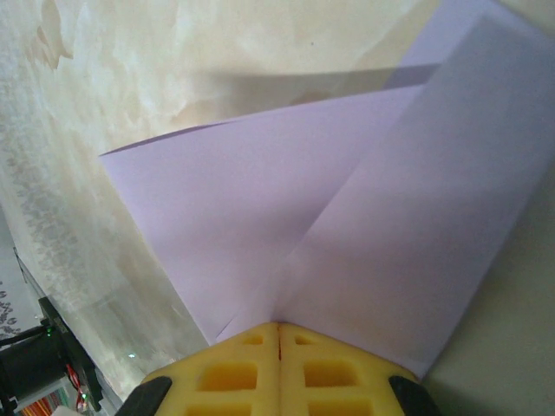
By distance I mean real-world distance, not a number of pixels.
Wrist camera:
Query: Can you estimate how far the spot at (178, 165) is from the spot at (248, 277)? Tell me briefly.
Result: 3.9 cm
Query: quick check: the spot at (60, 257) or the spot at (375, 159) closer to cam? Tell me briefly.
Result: The spot at (375, 159), I think.
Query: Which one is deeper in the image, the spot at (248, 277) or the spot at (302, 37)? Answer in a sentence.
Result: The spot at (248, 277), it's more distant.
